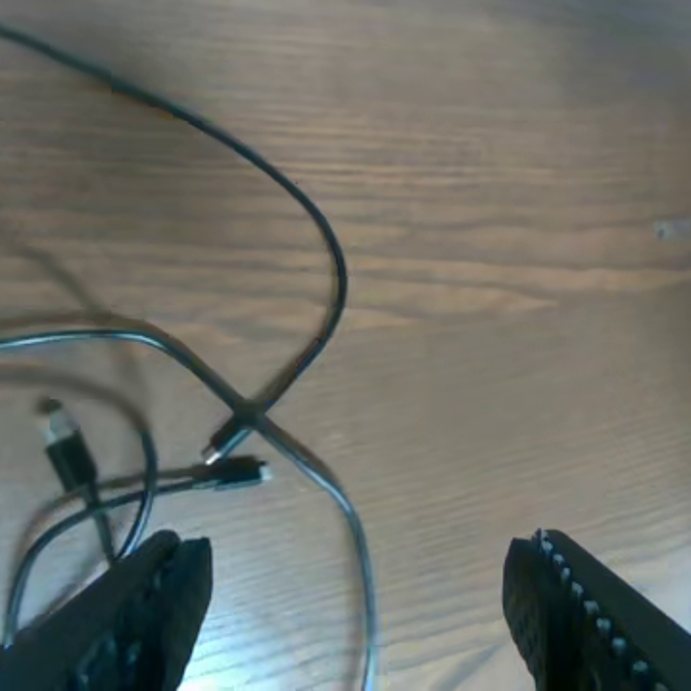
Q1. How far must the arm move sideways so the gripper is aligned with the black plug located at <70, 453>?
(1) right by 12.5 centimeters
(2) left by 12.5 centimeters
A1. 2

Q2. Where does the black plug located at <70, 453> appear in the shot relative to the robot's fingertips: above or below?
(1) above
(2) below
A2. 1

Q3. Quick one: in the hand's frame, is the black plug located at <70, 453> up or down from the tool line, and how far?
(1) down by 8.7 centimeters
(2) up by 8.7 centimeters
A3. 1

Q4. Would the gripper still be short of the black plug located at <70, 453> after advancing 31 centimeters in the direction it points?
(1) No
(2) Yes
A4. 1

